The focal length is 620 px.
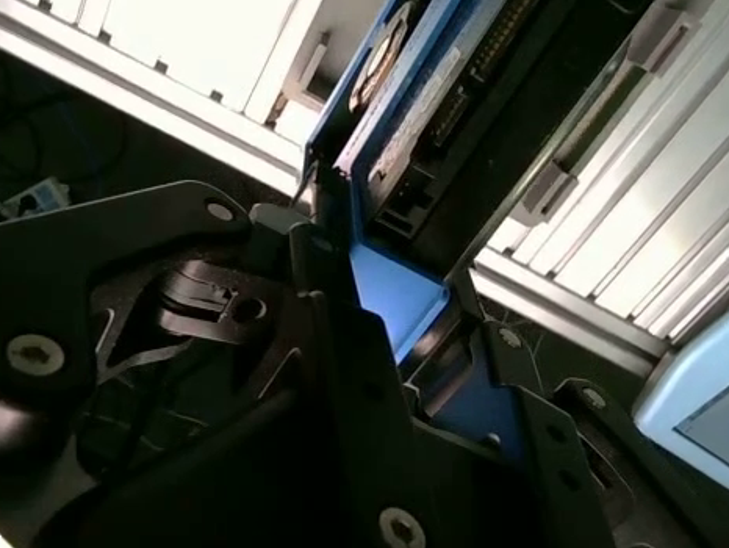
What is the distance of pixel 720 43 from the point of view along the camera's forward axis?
0.401m

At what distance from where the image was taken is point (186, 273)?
102mm

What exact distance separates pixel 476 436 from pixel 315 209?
66 millimetres

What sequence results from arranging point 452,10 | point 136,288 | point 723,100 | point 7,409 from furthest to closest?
point 723,100
point 452,10
point 136,288
point 7,409

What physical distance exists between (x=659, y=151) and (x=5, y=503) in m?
0.456

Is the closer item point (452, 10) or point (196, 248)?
point (196, 248)

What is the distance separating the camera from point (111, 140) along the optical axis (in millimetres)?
1243

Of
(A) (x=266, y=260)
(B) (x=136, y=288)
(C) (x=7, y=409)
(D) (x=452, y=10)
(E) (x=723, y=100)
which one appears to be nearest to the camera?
(C) (x=7, y=409)

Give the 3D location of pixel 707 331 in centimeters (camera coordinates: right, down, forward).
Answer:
(25.3, 4.2, 47.0)

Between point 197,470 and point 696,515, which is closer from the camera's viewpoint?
point 197,470

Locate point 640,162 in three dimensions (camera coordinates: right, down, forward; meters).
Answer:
(0.190, -0.077, 0.438)

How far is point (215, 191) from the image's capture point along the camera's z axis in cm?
11.4

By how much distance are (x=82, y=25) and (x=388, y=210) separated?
341mm

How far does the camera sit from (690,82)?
412mm

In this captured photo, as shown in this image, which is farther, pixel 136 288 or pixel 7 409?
pixel 136 288

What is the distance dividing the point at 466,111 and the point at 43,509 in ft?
0.335

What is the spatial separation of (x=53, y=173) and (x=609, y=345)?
1174mm

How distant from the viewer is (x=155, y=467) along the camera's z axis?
0.067 metres

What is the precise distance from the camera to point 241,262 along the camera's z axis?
0.360ft

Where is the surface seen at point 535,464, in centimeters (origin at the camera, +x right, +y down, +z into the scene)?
(2.4, 2.7, 8.9)

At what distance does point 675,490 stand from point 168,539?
84 mm

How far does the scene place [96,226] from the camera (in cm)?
9.0

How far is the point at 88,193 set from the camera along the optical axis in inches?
50.82
